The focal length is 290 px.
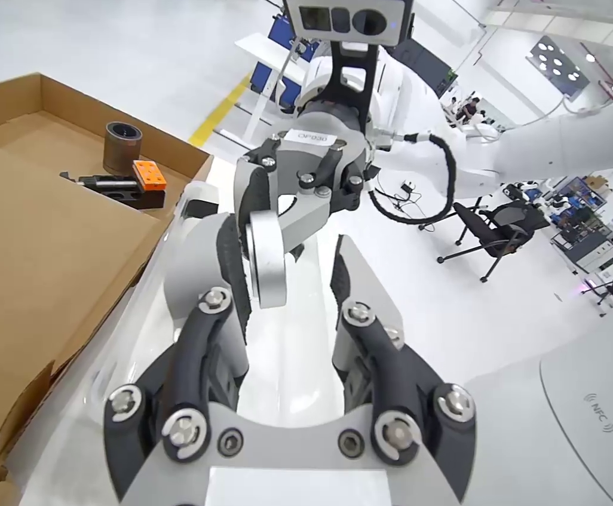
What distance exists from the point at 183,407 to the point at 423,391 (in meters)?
0.060

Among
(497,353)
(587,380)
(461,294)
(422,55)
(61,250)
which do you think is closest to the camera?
(61,250)

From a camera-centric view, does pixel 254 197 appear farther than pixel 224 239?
Yes

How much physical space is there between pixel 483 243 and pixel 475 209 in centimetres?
35.9

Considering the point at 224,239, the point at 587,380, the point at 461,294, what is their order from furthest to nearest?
the point at 461,294 → the point at 587,380 → the point at 224,239

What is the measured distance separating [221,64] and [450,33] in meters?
5.376

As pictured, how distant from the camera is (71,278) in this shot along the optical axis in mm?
249

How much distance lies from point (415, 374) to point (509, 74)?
25.719 feet

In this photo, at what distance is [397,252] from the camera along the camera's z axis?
8.006 ft

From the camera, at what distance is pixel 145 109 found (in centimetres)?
187.9

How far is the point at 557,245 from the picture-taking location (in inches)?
187.90

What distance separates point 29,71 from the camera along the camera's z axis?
1.505 meters

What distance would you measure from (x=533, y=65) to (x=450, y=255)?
5.506 m

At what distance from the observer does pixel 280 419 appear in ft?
1.065

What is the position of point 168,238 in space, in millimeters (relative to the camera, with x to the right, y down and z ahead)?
(-144, -16, 290)

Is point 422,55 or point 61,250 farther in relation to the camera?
point 422,55

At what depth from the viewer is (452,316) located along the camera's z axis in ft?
7.179

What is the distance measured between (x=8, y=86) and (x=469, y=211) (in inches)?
112.59

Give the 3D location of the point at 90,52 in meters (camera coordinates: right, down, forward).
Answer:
(-1.694, -1.580, 1.997)

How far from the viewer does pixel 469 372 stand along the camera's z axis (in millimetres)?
1871

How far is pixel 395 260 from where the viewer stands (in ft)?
7.649

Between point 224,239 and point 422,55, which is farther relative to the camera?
point 422,55

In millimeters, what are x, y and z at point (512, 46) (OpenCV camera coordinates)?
(4149, -4121, 5500)
